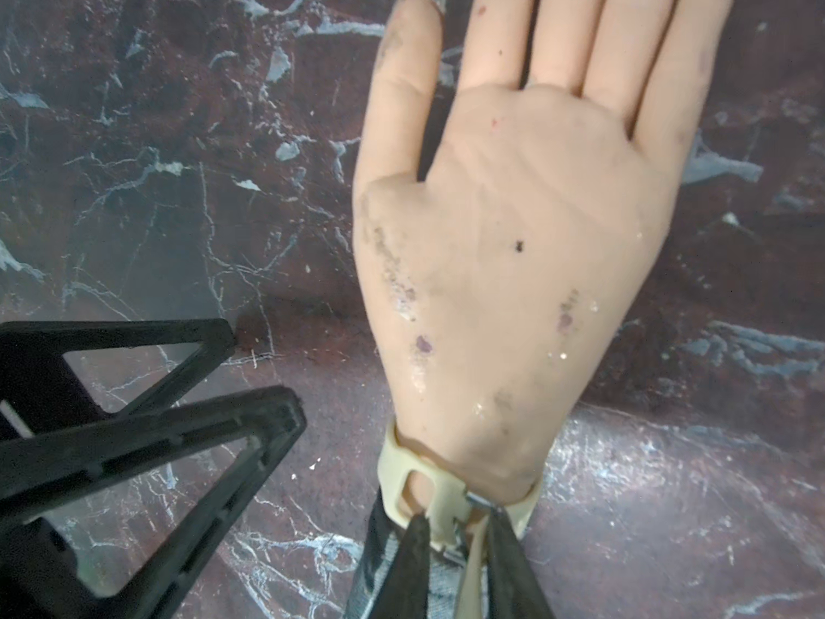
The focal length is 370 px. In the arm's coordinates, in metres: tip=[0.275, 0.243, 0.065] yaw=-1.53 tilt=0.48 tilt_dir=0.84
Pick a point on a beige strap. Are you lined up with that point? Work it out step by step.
Beige strap: pixel (448, 511)
Where the gripper would land: (465, 520)
Gap right in the image ≈ -0.005 m
Gap up in the image ≈ 0.002 m
Image right, in the arm's axes = (cos(yaw), sin(yaw)) = (cos(-1.53), sin(-1.53)) = (0.041, -0.999)
Image up, in the arm's axes = (-sin(yaw), cos(yaw)) = (0.999, 0.041)
Move = gap right × image right + gap up × image up = -0.005 × (0.041, -0.999) + 0.002 × (0.999, 0.041) = (0.002, 0.005) m
New position = tip + move = (0.275, 0.243) + (0.002, 0.005) = (0.277, 0.248) m
Length of the move = √(0.002² + 0.005²) = 0.005 m
Lined up (within 0.02 m)? 0.005 < 0.02, so yes
